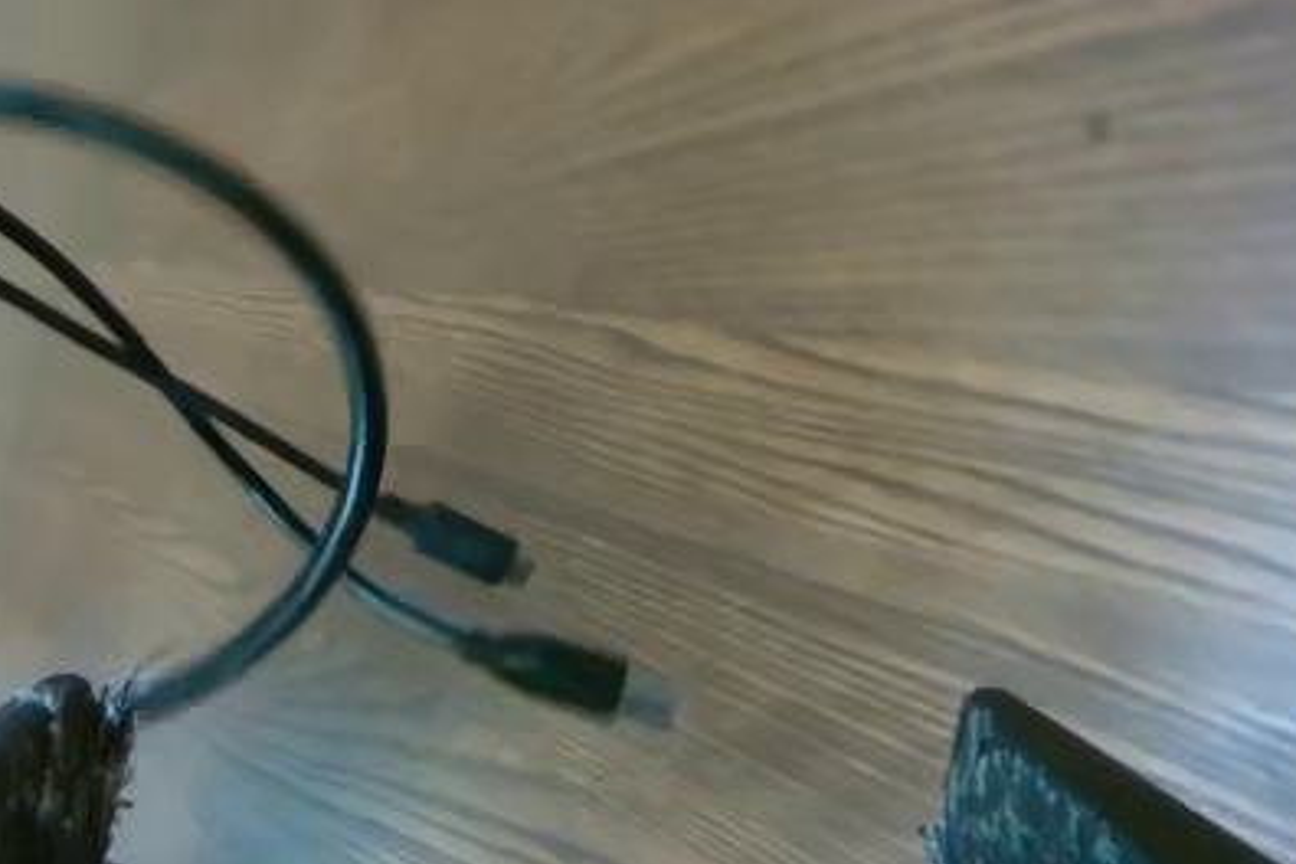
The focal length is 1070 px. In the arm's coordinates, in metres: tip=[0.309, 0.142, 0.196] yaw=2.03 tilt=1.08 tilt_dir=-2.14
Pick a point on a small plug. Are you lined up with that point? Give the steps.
Small plug: at (450, 538)
Going straight down, the gripper lands at: (1214, 791)
Offset right in the picture ≈ -0.266 m
Offset up in the picture ≈ 0.103 m
Picture right, in the arm's axes = (cos(yaw), sin(yaw)) = (cos(2.03), sin(2.03)) = (-0.443, 0.896)
Picture up, in the arm's axes = (-sin(yaw), cos(yaw)) = (-0.896, -0.443)
Move = offset right · picture right + offset up · picture up = -0.266 · (-0.443, 0.896) + 0.103 · (-0.896, -0.443) = (0.026, -0.284) m
Goal = tip + move = (0.309, 0.142) + (0.026, -0.284) = (0.335, -0.142) m
Distance to move = √(0.026² + (-0.284)²) = 0.285 m
Lined up (within 0.02 m)? 0.285 ≥ 0.02, so no
